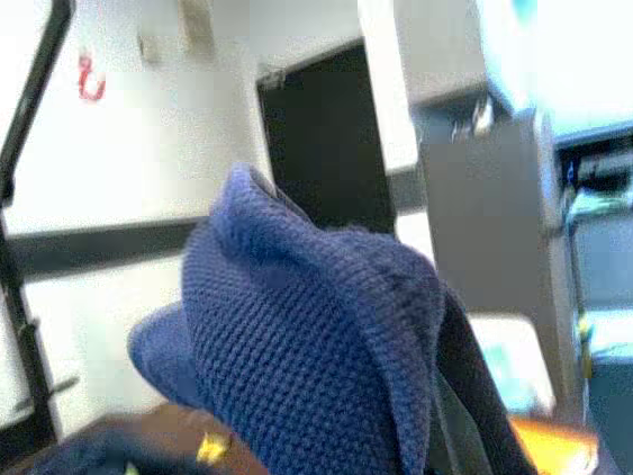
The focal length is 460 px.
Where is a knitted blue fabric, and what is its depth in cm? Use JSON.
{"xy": [300, 337], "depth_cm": 6.2}
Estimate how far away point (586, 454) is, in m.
0.55
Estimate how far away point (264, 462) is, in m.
0.06
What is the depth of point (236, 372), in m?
0.06
